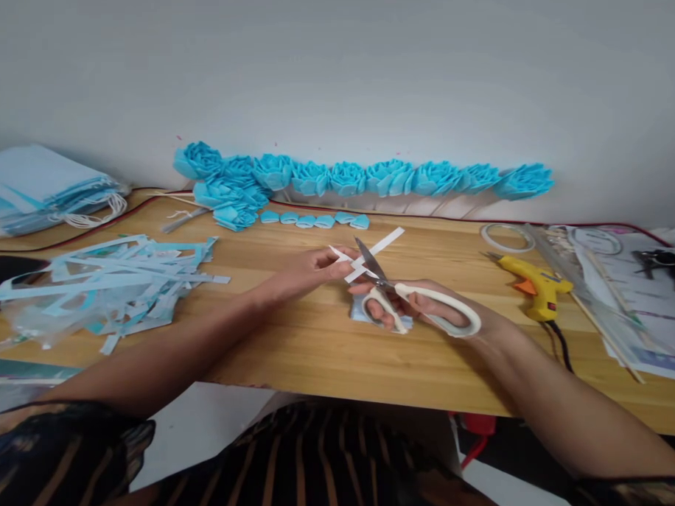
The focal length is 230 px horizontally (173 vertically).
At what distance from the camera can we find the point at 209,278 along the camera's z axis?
1.070ft

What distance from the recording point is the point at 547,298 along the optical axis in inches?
13.12

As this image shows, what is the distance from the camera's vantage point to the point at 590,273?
1.253 feet

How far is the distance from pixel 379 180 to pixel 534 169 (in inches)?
8.62

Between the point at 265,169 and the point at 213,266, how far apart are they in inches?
8.48

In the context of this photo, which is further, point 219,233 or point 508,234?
point 508,234

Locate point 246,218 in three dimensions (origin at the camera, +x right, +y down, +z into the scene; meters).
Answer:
(-0.156, -0.078, 0.389)

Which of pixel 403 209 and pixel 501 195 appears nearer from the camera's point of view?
pixel 501 195

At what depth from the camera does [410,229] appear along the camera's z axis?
44.0cm

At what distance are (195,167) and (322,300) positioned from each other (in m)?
0.297

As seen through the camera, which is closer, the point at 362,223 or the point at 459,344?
the point at 459,344

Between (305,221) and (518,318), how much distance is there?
1.232ft

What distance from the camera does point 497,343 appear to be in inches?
9.21

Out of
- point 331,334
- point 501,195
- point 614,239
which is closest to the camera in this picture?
point 331,334

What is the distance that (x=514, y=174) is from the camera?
1.137ft

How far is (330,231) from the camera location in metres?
0.412

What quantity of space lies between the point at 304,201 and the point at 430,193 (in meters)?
0.233

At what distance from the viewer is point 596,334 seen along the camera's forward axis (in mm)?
328

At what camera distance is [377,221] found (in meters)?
0.450

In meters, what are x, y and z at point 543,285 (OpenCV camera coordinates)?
(0.300, 0.063, 0.349)

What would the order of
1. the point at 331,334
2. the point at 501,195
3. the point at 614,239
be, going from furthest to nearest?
the point at 614,239 > the point at 501,195 > the point at 331,334

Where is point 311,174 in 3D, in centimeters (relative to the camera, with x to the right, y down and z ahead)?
(-4.3, -16.7, 37.3)

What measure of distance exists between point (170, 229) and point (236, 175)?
0.541ft
